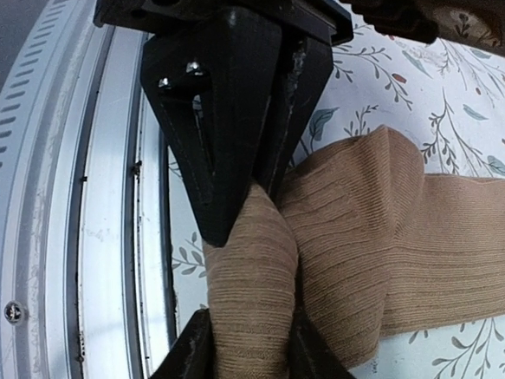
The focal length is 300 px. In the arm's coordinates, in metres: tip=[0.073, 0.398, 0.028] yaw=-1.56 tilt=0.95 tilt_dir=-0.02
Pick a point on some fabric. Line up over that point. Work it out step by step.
Fabric: pixel (408, 251)
Where the gripper would land: (248, 320)
Offset right in the picture: about 0.071 m
Offset up in the picture: about 0.022 m
Picture right, in the arm's axes = (cos(yaw), sin(yaw)) = (cos(-1.56), sin(-1.56)) = (0.011, -1.000)
Picture up, in the arm's axes = (-sin(yaw), cos(yaw)) = (1.000, 0.011)
Move = offset right * picture right + offset up * picture up = 0.071 * (0.011, -1.000) + 0.022 * (1.000, 0.011) = (0.023, -0.071) m
Target = tip + move = (0.073, 0.398) + (0.023, -0.071) = (0.096, 0.327) m
Distance to move = sqrt(0.023^2 + (-0.071)^2) = 0.075 m
Lined up before the move (within 0.02 m)? 0.075 >= 0.02, so no
